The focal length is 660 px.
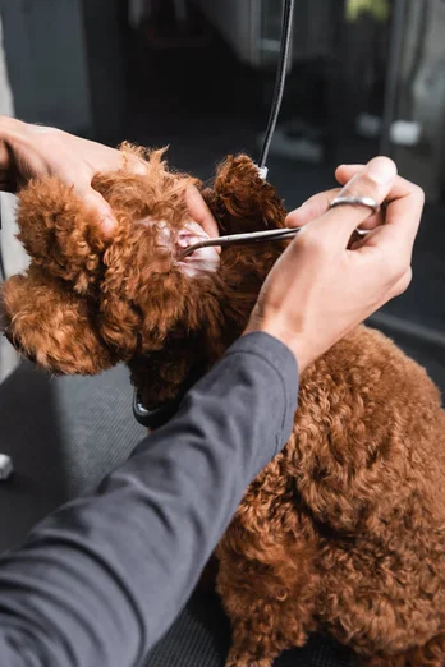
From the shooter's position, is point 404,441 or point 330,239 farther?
point 404,441

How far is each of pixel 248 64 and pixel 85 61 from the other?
660 mm

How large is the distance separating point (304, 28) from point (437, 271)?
88cm

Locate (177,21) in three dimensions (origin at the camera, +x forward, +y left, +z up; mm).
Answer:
(3136, 215, 1483)

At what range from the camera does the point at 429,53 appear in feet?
6.26

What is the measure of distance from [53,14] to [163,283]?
2.10m

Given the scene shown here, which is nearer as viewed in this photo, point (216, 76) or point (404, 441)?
point (404, 441)

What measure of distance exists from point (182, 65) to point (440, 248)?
1866 mm

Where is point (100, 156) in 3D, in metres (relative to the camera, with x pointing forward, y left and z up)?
(0.73, 0.14, 0.20)

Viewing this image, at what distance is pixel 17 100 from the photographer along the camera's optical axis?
222cm

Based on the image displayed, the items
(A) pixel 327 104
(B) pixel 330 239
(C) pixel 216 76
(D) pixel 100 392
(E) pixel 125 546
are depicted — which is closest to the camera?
(E) pixel 125 546

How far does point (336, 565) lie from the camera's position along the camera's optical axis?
76 cm

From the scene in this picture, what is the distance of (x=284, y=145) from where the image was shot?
2.35 metres

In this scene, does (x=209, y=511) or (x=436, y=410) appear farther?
(x=436, y=410)

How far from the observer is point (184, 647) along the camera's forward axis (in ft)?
2.74

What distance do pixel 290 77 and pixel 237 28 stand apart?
632 millimetres

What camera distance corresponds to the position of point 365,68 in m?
2.06

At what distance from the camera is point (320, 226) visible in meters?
0.49

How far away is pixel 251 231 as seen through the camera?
2.18 ft

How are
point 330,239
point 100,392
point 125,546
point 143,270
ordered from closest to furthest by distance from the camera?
1. point 125,546
2. point 330,239
3. point 143,270
4. point 100,392

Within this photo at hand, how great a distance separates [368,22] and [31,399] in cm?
152

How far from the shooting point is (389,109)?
205 centimetres

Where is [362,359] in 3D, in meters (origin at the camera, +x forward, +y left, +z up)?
(0.71, -0.15, -0.03)
